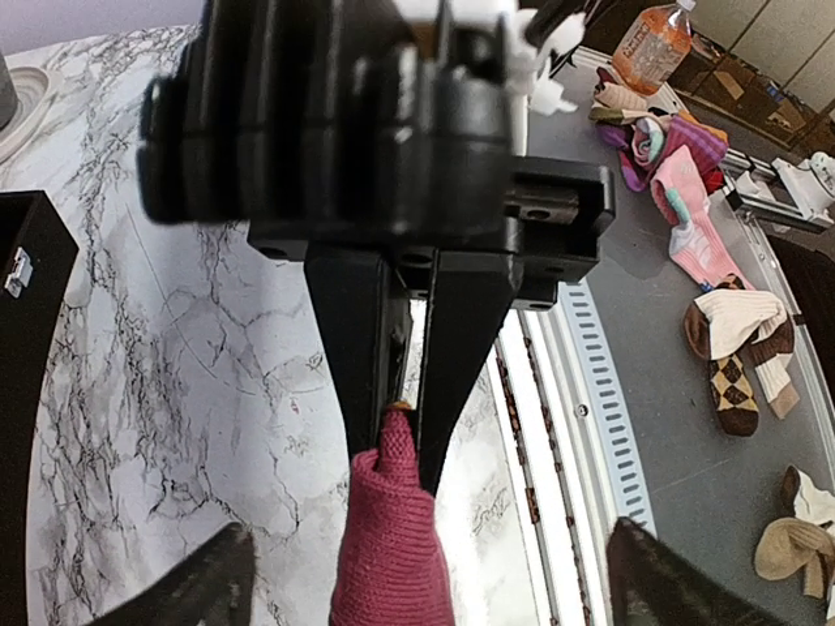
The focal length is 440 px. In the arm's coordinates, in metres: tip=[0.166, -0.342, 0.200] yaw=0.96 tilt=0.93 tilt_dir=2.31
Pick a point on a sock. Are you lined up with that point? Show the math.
Sock: at (393, 579)
Going straight down, the gripper lands at: (425, 550)
Gap right in the image ≈ -0.008 m
Gap up in the image ≈ -0.008 m
Image right, in the arm's axes = (cos(yaw), sin(yaw)) = (cos(0.96), sin(0.96)) = (0.574, 0.819)
Image up, in the arm's axes = (-sin(yaw), cos(yaw)) = (-0.819, 0.574)
Move = gap right · image right + gap up · image up = -0.008 · (0.574, 0.819) + (-0.008) · (-0.819, 0.574) = (0.002, -0.011) m
Goal = tip + move = (0.166, -0.342) + (0.002, -0.011) = (0.168, -0.353) m
Length of the move = √(0.002² + (-0.011)²) = 0.011 m
Lined up (within 0.02 m)? 0.011 < 0.02, so yes
